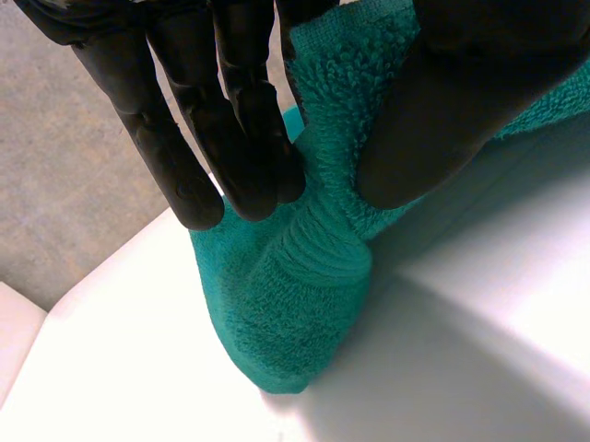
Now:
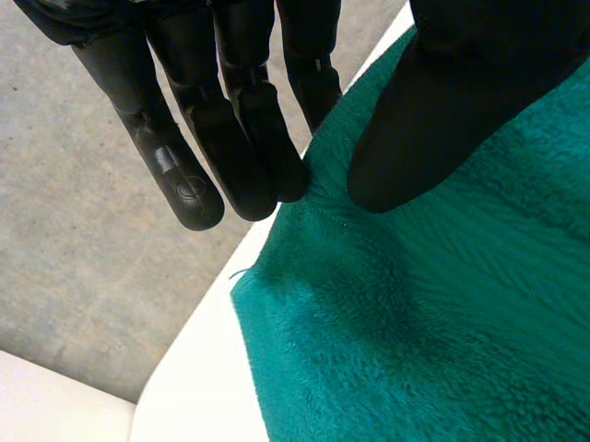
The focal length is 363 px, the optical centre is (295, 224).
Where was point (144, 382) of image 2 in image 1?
[60, 295]
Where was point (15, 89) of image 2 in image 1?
[3, 0]
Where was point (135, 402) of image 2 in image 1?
[47, 311]
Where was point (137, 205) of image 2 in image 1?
[95, 140]
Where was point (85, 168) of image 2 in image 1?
[55, 92]
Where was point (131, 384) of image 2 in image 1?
[47, 294]
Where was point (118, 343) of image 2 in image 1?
[45, 256]
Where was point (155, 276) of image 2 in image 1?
[95, 206]
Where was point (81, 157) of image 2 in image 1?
[54, 82]
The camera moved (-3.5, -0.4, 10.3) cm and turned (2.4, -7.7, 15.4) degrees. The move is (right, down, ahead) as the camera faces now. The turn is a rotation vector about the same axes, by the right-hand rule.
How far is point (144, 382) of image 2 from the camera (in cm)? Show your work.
Same point in image 1: (60, 295)
Lens distortion: small
Corrected for the turn = (60, 295) rotated by (-2.4, 7.7, -15.4) degrees = (148, 356)
Parallax in y = 356 - 382 = -26 px
Pixels from centre = 356 - 224 = 132 px
Depth = (focal length * move down - pixels from centre * move ahead) / parallax = (363 * (-0.4) - 132 * 10.3) / (-26) = (-145.2 - 1359.6) / (-26) = -1504.8 / (-26) = 57.9 cm
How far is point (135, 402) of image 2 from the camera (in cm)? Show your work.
Same point in image 1: (47, 311)
Lens distortion: small
Corrected for the turn = (47, 311) rotated by (-2.4, 7.7, -15.4) degrees = (141, 373)
Parallax in y = 373 - 402 = -29 px
Pixels from centre = 373 - 224 = 149 px
Depth = (focal length * move down - pixels from centre * move ahead) / parallax = (363 * (-0.4) - 149 * 10.3) / (-29) = (-145.2 - 1534.7) / (-29) = -1679.9 / (-29) = 57.9 cm
